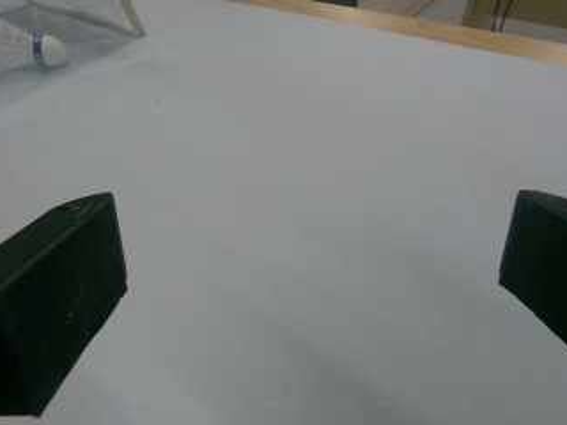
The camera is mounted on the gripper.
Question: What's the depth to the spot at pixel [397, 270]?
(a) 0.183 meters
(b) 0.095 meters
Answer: (a)

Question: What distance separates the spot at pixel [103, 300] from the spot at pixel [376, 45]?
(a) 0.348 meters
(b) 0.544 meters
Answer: (a)

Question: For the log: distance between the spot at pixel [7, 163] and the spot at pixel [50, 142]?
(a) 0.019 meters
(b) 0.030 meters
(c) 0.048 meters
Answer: (b)

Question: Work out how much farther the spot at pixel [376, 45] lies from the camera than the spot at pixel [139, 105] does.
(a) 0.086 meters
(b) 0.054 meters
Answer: (b)

